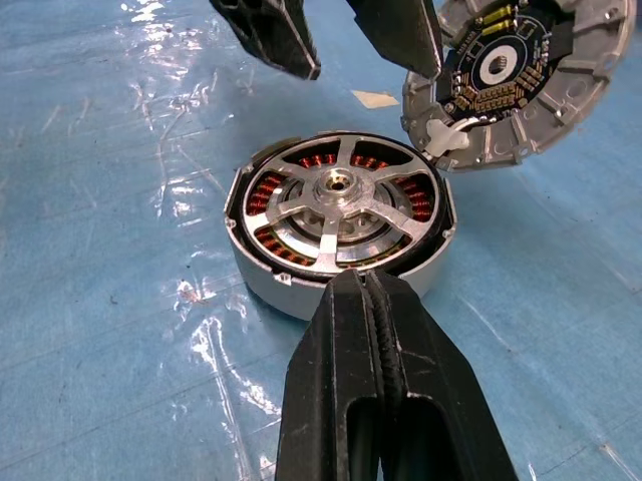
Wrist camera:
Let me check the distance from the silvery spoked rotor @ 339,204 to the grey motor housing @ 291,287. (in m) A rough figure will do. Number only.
0.04
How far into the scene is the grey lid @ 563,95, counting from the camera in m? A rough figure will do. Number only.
0.13
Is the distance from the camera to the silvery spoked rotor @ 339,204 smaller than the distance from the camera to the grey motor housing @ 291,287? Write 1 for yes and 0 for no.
0
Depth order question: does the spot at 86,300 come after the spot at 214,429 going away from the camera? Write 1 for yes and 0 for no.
1
